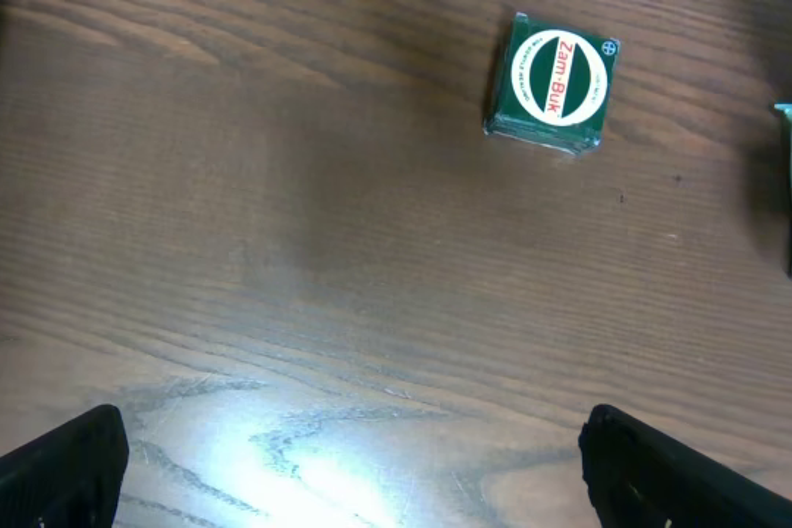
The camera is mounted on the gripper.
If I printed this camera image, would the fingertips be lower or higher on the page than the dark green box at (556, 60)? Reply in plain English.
The fingertips are lower in the camera image.

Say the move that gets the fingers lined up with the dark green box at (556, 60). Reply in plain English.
Lining up the fingers on the dark green box means moving them 117 millimetres to the right and 58 millimetres up.

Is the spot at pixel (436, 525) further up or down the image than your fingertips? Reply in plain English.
The spot at pixel (436, 525) is further down in the image.

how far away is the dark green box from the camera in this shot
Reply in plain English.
Measured from the camera, the dark green box is 268 millimetres away.

